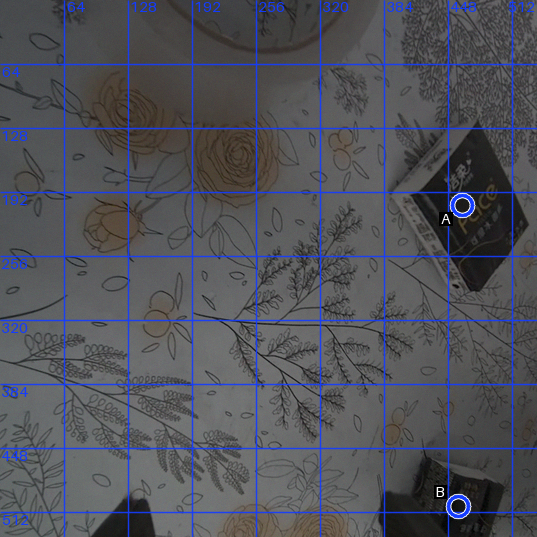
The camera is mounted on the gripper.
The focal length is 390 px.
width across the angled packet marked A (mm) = 49
